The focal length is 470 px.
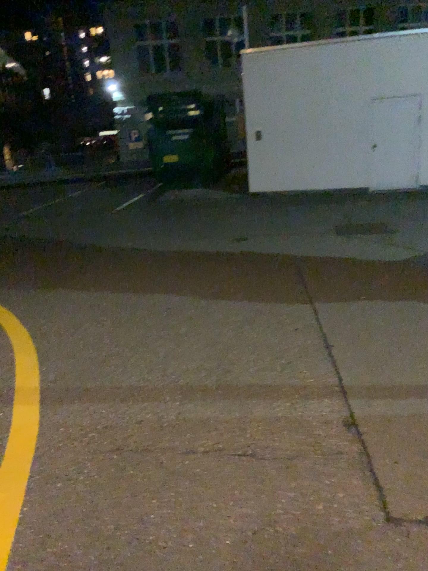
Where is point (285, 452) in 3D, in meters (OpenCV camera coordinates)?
(0.34, 0.82, 2.24)

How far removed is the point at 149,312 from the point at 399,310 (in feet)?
7.22

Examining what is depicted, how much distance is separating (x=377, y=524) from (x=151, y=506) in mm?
896

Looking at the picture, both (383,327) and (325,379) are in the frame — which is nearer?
(325,379)

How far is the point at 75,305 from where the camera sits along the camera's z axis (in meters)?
4.82

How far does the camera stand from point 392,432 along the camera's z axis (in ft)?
7.59

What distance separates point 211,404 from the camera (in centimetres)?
276

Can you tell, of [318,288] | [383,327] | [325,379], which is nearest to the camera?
[325,379]

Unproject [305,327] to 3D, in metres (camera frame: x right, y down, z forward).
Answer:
(0.74, 0.39, 3.78)

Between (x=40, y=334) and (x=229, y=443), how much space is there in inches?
94.2

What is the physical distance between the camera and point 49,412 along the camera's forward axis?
2814 millimetres

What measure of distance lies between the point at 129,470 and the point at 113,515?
11.0 inches

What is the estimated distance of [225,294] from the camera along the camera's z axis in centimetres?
478

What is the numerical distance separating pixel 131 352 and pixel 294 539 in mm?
2068

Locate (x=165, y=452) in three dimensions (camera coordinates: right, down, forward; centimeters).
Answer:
(-24, 86, 233)

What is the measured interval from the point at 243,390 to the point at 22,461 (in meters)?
1.27

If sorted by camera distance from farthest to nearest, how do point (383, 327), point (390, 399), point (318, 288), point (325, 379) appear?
point (318, 288), point (383, 327), point (325, 379), point (390, 399)

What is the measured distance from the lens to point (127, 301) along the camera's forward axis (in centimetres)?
480

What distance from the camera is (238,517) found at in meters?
1.87

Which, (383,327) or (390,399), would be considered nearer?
(390,399)

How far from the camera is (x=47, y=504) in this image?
6.72ft

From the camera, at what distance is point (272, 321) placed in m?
3.97
